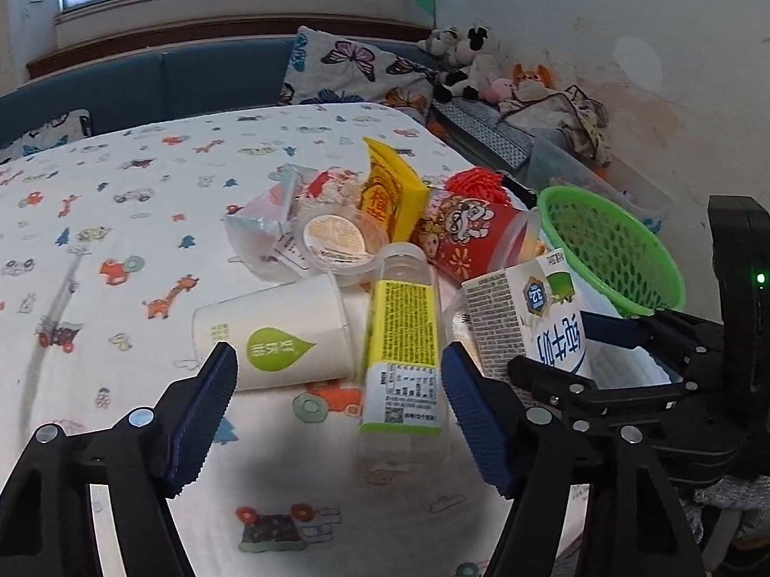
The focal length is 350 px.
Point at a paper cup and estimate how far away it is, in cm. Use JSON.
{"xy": [288, 333], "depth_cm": 17.4}
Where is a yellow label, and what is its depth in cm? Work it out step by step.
Location: (402, 315)
Endpoints: (370, 323), (436, 323)
Size in the image = 436 - 370 = 66 px
Physical size: about 3.8 cm
Distance = focal length * physical size / size in the image = 350 * 3.8 / 66 = 20.2 cm
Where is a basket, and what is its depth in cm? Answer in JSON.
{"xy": [606, 243], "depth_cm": 47.4}
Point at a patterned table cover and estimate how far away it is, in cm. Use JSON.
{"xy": [46, 297], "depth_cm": 23.7}
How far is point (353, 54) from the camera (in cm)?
114.7
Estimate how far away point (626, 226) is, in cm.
43.4
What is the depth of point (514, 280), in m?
0.171
